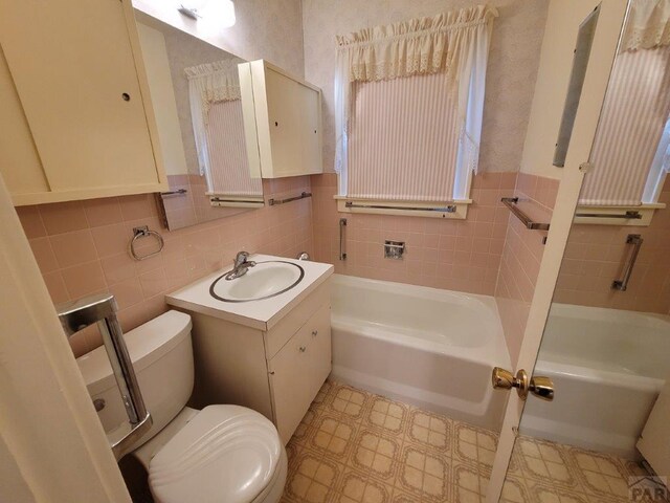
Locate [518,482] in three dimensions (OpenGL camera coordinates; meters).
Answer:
(0.55, -0.69, -0.82)

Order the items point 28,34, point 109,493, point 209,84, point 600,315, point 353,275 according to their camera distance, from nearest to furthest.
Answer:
point 109,493, point 28,34, point 600,315, point 209,84, point 353,275

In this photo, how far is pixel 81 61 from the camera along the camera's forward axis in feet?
2.44

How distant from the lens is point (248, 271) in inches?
58.2

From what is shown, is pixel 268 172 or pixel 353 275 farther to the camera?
pixel 353 275

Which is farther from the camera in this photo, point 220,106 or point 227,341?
point 220,106

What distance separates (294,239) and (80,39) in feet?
4.97

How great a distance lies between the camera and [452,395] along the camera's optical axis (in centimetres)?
153

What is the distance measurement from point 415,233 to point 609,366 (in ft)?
4.03

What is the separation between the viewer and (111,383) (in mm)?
793

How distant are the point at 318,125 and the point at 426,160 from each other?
81cm

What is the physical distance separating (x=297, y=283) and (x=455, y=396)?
1097mm

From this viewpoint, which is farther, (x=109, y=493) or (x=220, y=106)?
(x=220, y=106)

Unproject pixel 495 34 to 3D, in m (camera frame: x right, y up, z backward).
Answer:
(0.92, 1.24, -1.56)

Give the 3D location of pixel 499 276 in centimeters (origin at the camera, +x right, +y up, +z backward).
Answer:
(114, -17, -188)

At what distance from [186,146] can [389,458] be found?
1753mm

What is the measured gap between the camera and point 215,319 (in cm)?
112

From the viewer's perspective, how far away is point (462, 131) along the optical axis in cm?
170

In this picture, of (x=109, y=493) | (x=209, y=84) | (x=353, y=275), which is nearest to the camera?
(x=109, y=493)

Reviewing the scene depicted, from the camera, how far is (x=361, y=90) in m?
1.86

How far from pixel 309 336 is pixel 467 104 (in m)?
1.65

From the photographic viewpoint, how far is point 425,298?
6.95ft

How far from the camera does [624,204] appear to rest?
2.91 feet
